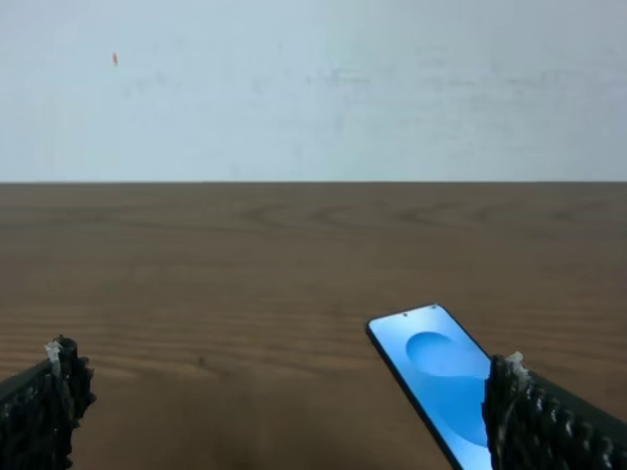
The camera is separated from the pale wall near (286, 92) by 55 centimeters.
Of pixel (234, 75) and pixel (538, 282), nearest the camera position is pixel (538, 282).
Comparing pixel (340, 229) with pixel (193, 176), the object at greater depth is pixel (193, 176).
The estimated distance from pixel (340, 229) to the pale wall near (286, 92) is 20 centimeters.
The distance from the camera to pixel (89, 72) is 52 centimeters.
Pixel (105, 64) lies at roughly 52 centimeters from the camera.
